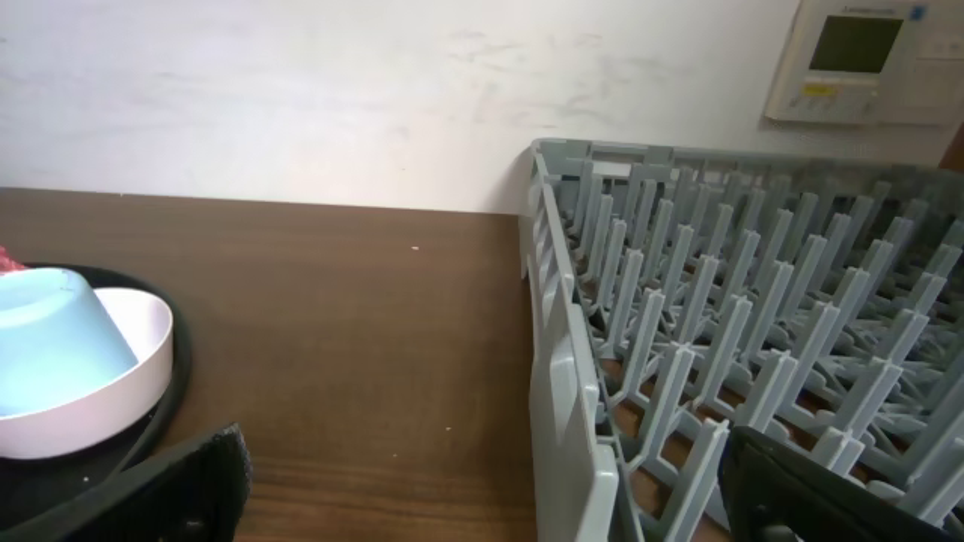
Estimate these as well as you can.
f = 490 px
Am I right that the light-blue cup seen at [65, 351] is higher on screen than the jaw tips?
yes
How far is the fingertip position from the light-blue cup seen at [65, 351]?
~0.282 m
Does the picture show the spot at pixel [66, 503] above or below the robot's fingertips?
below
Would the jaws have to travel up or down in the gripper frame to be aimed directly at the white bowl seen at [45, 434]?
down
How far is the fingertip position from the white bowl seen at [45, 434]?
~0.288 m
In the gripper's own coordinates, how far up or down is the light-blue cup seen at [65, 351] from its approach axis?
0.080 m down
